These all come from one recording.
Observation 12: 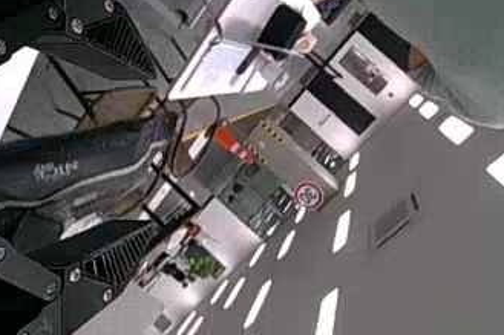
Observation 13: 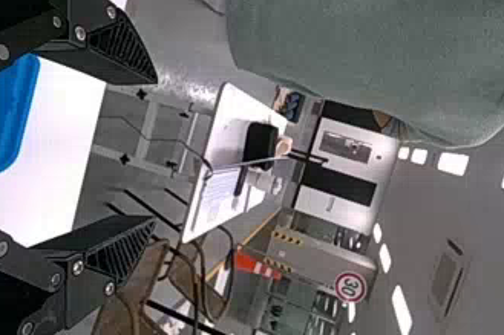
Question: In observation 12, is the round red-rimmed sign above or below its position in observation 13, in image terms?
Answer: above

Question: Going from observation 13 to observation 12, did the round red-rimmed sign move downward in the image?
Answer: no

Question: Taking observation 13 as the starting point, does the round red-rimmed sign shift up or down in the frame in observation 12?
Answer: up

